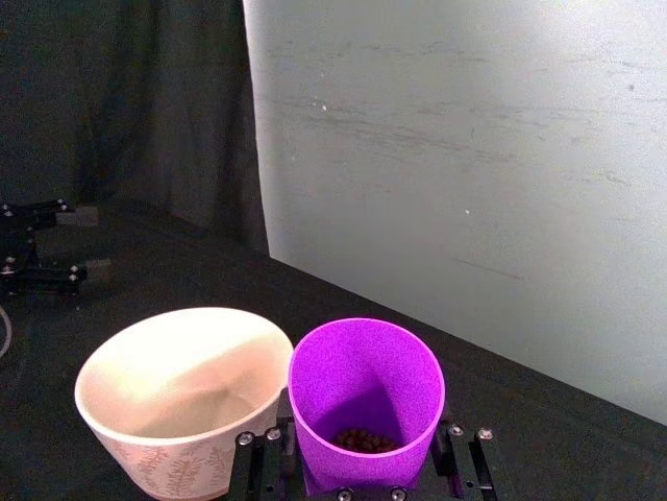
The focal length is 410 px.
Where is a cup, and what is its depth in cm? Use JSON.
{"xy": [186, 380], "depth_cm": 32.6}
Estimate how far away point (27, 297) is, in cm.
48.4
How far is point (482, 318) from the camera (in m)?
0.74
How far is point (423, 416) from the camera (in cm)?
15.1
